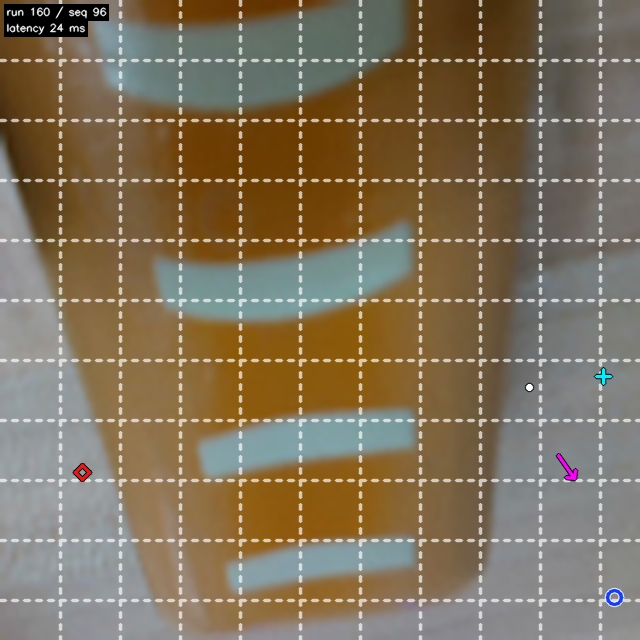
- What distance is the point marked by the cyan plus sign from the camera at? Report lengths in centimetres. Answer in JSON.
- {"answer_cm": 10.0}
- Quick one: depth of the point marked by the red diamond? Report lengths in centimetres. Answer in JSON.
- {"answer_cm": 10.7}
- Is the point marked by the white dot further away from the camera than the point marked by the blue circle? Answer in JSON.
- {"answer": false}
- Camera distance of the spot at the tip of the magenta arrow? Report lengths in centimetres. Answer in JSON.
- {"answer_cm": 11.1}
